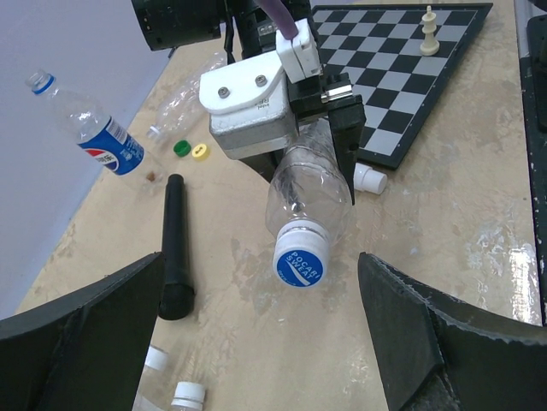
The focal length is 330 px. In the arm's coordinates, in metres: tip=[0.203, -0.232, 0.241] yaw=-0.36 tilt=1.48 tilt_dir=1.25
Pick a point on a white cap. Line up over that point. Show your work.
White cap: at (302, 246)
Going straight down, the gripper lands at: (360, 362)
Offset right in the image ~ 0.013 m (measured in the arm's xy plane; from this camera angle, the point appears left of the landing spot)
Offset up in the image ~ 0.018 m
Image right, in the arm's axes = (cos(yaw), sin(yaw)) = (cos(-0.36), sin(-0.36)) = (0.936, -0.352)
Image up, in the arm's axes = (-sin(yaw), cos(yaw)) = (0.352, 0.936)
Move = offset right * image right + offset up * image up = 0.013 * (0.936, -0.352) + 0.018 * (0.352, 0.936) = (0.019, 0.012) m
Goal = tip + move = (0.203, -0.232) + (0.019, 0.012) = (0.222, -0.220) m
Length of the move = sqrt(0.019**2 + 0.012**2) = 0.022 m
Already lined up (within 0.02 m)? 0.022 >= 0.02, so no
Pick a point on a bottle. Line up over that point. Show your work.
Bottle: at (79, 113)
Going straight down, the gripper lands at: (360, 362)
Offset right in the image ~ -0.287 m
Offset up in the image ~ 0.288 m
Image right, in the arm's axes = (cos(yaw), sin(yaw)) = (cos(-0.36), sin(-0.36)) = (0.936, -0.352)
Image up, in the arm's axes = (-sin(yaw), cos(yaw)) = (0.352, 0.936)
Move = offset right * image right + offset up * image up = -0.287 * (0.936, -0.352) + 0.288 * (0.352, 0.936) = (-0.167, 0.371) m
Goal = tip + move = (0.203, -0.232) + (-0.167, 0.371) = (0.036, 0.139) m
Length of the move = sqrt((-0.167)**2 + 0.371**2) = 0.407 m
Already lined up (within 0.02 m)? 0.407 >= 0.02, so no
